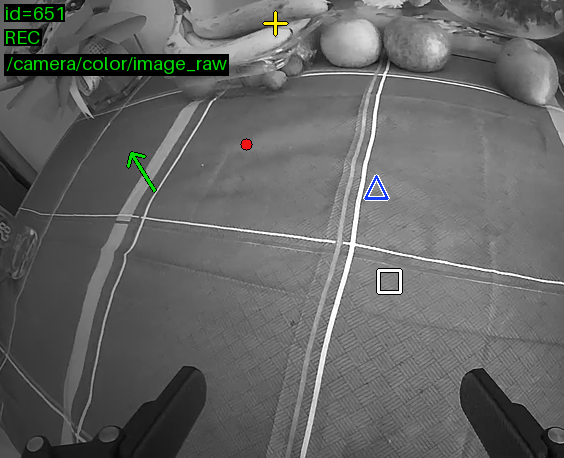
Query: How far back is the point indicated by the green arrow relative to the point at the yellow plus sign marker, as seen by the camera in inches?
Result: 2.1
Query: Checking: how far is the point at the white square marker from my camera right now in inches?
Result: 7.3
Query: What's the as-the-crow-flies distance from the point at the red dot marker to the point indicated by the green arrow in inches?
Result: 6.9
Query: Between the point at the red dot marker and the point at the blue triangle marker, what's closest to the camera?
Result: point at the blue triangle marker
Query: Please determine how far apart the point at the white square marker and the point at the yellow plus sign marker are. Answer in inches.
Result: 12.3
